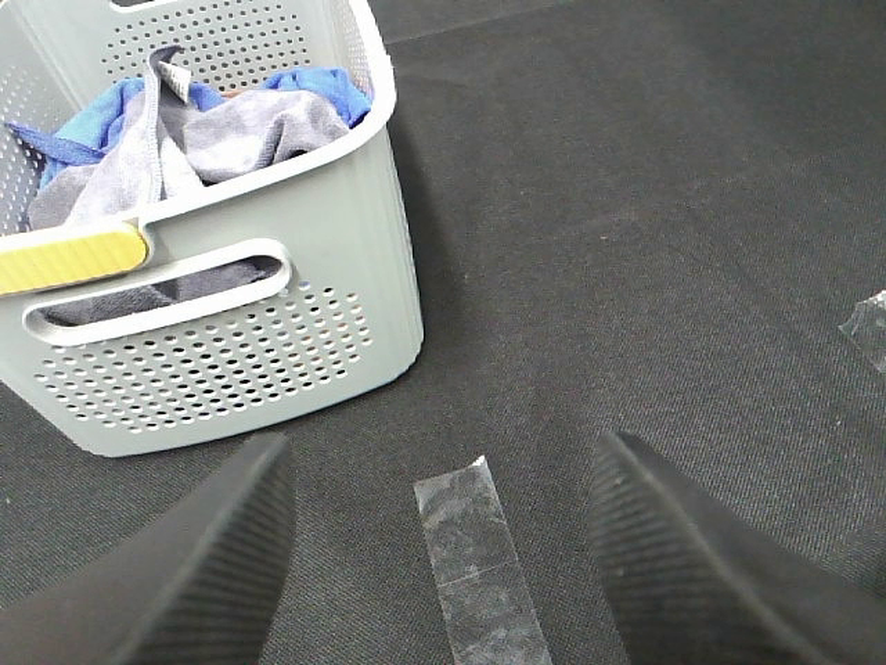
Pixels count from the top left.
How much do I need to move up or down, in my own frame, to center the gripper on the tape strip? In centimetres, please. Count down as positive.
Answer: +18.4
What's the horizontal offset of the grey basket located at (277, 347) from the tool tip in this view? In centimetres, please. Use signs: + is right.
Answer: -8.5
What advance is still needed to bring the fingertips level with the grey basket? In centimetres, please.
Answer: 23.9
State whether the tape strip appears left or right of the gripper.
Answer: right
